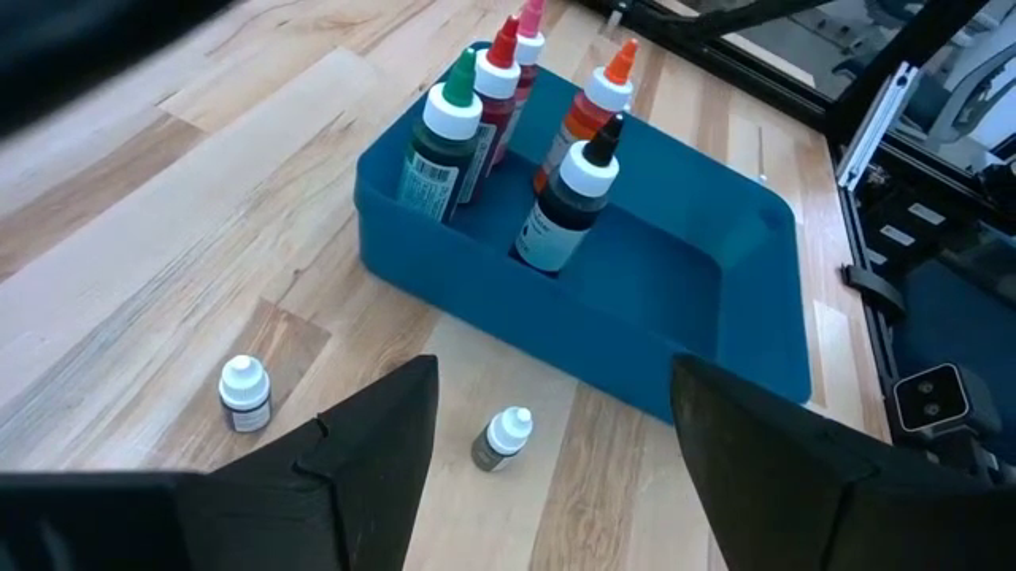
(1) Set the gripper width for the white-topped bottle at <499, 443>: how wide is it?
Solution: 1.8 cm
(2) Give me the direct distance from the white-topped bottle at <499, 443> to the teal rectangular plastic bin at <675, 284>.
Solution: 21.5 cm
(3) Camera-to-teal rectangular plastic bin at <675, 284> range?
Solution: 38.7 cm
